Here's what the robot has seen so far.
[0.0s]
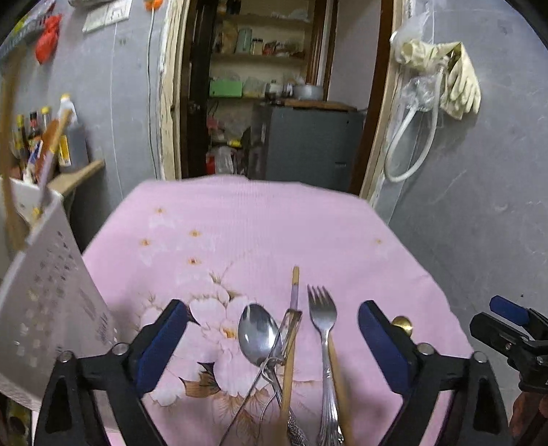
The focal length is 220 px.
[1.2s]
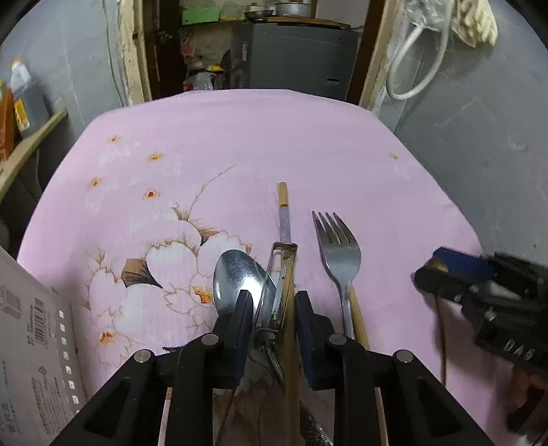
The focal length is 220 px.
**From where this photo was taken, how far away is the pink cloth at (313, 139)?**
I'd say 234 mm.

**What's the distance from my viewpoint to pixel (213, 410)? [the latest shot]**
83 mm.

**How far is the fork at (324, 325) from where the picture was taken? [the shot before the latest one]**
That's 184 mm.

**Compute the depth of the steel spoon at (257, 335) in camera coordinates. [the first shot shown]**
Close to 164 mm.

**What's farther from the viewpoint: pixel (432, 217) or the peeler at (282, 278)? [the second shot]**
Pixel (432, 217) sits farther back.

